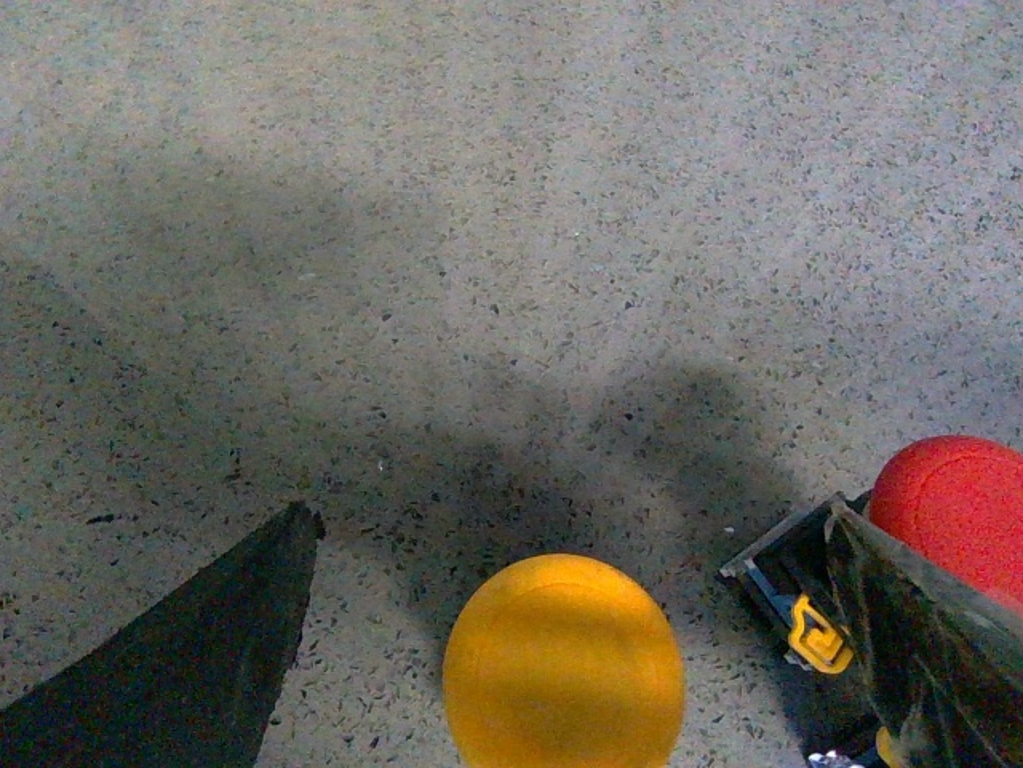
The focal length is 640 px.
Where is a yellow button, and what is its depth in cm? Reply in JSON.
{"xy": [563, 663], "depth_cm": 9.3}
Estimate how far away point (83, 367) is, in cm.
19.1
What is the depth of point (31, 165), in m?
0.22
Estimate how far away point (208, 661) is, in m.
0.07
